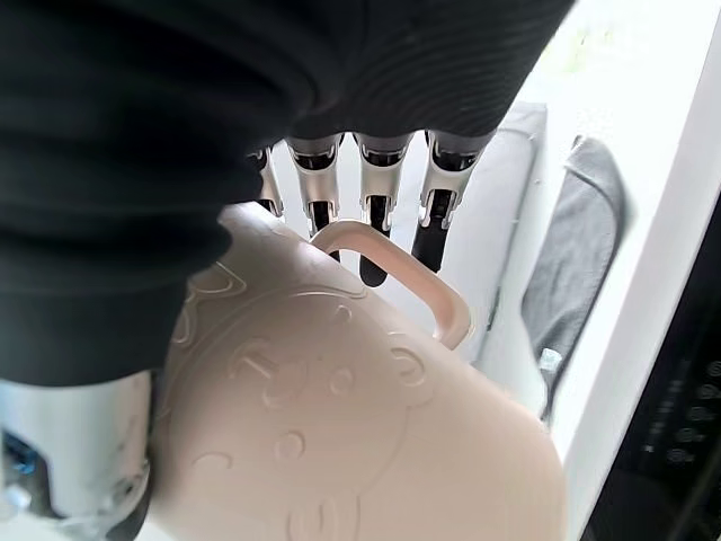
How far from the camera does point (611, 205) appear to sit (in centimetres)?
35.5

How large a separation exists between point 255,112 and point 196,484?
69 mm

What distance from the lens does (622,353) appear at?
32.2 cm

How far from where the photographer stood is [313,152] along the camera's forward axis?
4.77 inches

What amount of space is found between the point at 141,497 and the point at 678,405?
18.67 inches

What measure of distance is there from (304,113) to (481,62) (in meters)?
0.033

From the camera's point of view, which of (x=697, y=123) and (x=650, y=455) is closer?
(x=697, y=123)

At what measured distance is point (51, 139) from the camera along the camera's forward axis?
4.1 cm

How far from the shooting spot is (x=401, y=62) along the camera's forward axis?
0.062 meters

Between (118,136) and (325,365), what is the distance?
2.23 inches

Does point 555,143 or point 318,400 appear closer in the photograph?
point 318,400

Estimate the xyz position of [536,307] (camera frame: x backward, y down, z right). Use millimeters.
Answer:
(-524, 27, 282)

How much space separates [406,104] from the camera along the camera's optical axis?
0.074 m

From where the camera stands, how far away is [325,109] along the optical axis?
2.70 inches

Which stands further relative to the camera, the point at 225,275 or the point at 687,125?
the point at 687,125

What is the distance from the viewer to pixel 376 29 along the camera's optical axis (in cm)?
5.4

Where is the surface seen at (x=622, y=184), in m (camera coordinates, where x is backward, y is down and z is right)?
(-0.357, -0.105, 0.278)

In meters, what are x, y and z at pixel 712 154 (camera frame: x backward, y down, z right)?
(-0.270, -0.104, 0.285)

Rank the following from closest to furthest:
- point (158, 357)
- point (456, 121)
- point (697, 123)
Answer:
1. point (158, 357)
2. point (456, 121)
3. point (697, 123)

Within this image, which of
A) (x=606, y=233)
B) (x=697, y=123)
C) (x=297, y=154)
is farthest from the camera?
(x=606, y=233)

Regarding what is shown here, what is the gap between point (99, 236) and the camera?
0.047 meters

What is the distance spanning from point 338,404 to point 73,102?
0.067m
